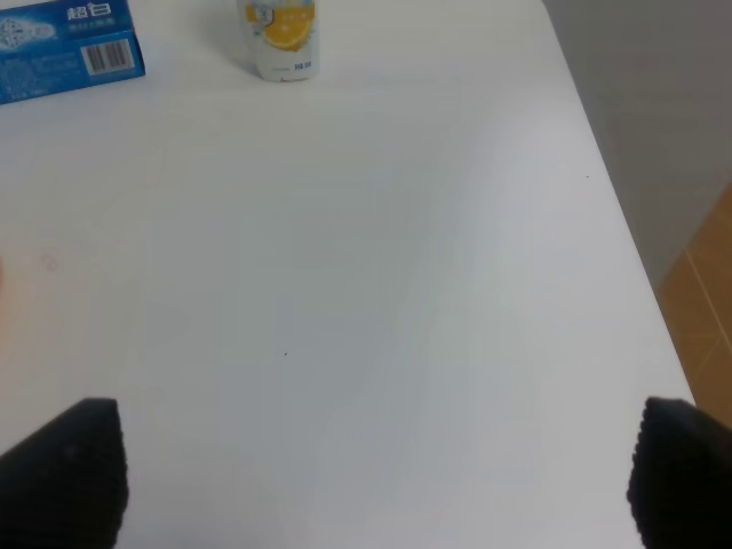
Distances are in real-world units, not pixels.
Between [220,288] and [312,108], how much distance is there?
0.611 ft

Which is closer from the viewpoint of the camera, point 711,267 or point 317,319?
point 317,319

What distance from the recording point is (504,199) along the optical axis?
1.656ft

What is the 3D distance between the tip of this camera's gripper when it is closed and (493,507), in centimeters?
27.3

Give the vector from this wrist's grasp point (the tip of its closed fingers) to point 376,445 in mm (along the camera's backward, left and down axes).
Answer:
(-266, -2, 64)

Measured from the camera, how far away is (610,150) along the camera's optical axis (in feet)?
3.143

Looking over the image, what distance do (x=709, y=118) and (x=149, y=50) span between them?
0.727 metres

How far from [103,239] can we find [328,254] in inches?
5.84

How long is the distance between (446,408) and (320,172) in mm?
204

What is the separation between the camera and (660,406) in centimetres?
11.5

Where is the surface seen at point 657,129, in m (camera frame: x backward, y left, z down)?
(-0.939, -0.385, -0.194)

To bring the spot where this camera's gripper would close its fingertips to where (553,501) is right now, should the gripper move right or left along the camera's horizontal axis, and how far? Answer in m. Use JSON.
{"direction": "right", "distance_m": 0.096}

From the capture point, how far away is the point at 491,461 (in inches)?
15.14

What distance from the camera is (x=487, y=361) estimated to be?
16.61 inches

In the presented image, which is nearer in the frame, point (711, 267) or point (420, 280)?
point (420, 280)

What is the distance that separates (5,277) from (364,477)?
258 millimetres

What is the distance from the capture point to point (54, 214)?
47.3cm

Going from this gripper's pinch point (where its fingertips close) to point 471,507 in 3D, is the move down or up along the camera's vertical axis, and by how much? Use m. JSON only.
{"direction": "down", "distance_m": 0.092}

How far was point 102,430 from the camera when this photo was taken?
106mm

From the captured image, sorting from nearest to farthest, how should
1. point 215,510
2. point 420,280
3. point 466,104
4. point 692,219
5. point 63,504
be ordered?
1. point 63,504
2. point 215,510
3. point 420,280
4. point 466,104
5. point 692,219

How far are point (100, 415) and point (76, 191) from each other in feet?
1.381

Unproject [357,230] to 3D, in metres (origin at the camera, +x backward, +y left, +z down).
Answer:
(-0.479, 0.008, -0.031)

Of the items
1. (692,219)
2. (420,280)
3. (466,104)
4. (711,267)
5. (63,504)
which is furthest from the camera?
(711,267)

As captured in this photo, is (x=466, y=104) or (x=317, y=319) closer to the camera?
(x=317, y=319)

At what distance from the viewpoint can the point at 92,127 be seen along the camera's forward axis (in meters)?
0.525

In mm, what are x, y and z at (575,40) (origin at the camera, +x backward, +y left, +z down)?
(-776, -229, -259)

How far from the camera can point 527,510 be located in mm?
370
